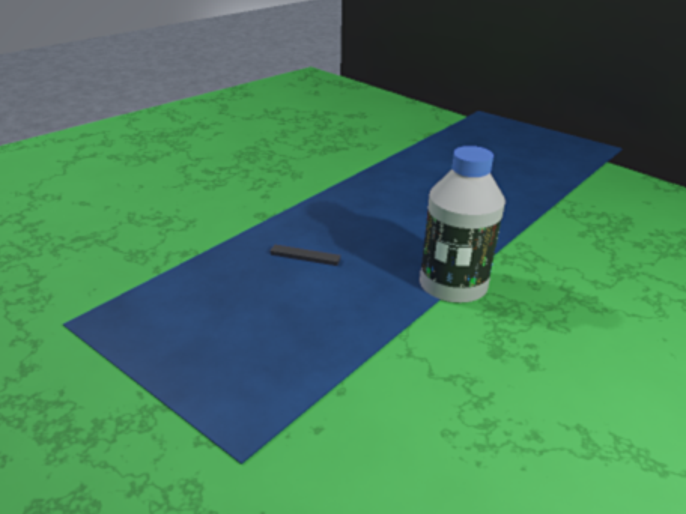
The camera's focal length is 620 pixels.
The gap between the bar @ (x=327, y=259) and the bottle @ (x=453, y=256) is 76 mm.
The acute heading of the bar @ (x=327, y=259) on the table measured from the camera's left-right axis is 15°.
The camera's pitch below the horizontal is 33°.
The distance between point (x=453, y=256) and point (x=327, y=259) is 124 mm.
